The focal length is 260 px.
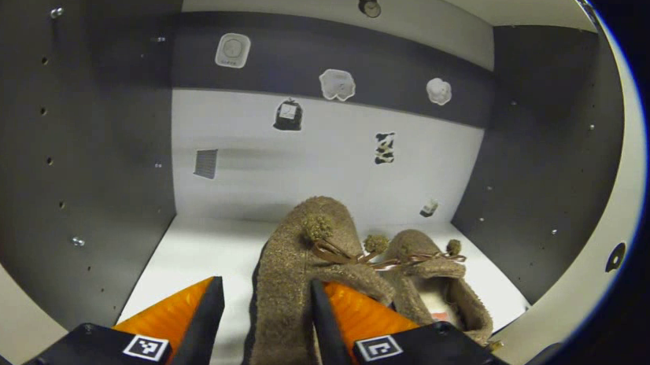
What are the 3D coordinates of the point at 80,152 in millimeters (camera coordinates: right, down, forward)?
(-159, -20, 106)

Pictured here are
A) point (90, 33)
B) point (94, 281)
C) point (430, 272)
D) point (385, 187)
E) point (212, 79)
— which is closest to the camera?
point (90, 33)

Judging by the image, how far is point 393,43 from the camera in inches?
11.96

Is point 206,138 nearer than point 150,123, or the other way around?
point 150,123

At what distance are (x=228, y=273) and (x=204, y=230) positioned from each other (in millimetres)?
93

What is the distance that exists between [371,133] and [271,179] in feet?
0.539

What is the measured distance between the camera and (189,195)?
0.331 meters

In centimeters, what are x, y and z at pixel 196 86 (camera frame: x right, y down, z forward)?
(-15.8, -13.8, 26.6)

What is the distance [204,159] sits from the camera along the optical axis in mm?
314

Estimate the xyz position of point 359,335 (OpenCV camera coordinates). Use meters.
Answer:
(0.018, 0.071, 0.085)

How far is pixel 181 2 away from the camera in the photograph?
0.198 meters

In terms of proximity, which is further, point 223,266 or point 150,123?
point 223,266

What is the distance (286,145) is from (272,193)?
0.280 ft

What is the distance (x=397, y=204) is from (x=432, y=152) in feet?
0.391

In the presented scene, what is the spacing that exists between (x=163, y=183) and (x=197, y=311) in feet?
0.819

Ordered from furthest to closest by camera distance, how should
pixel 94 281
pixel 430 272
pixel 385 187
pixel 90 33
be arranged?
pixel 385 187 > pixel 430 272 > pixel 94 281 > pixel 90 33

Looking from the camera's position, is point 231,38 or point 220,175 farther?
point 220,175

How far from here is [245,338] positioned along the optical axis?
0.616ft

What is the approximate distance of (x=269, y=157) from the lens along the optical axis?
0.338m

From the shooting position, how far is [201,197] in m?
0.338

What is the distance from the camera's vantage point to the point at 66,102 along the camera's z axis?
0.265ft

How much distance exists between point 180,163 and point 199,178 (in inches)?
1.49

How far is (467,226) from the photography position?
43.5cm
